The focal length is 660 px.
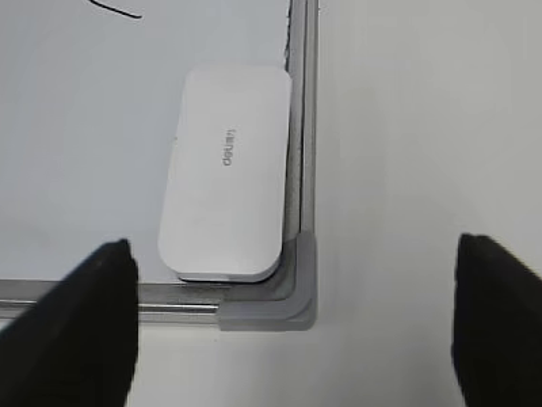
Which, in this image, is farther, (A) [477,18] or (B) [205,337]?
(A) [477,18]

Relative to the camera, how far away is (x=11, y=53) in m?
0.43

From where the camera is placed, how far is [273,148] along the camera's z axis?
14.37 inches

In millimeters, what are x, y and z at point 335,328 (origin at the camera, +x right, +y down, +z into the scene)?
(32, 61, 333)

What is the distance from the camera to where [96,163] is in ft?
1.26

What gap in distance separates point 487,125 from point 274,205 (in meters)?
0.14

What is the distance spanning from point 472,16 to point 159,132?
0.723 feet

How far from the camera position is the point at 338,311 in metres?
0.34

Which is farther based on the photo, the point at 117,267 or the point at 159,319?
the point at 159,319

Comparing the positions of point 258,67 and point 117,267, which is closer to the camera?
point 117,267

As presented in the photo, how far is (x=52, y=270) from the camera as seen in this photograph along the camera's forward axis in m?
0.35

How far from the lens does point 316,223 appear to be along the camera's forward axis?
36.0cm

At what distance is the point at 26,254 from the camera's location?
1.175ft

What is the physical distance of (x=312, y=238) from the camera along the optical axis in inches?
13.59

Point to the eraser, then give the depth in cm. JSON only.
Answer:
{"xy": [226, 172], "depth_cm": 36.3}

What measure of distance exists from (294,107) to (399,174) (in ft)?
0.24

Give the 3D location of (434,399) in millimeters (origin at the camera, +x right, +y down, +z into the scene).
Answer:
(76, 90, 315)

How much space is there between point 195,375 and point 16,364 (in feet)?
0.82
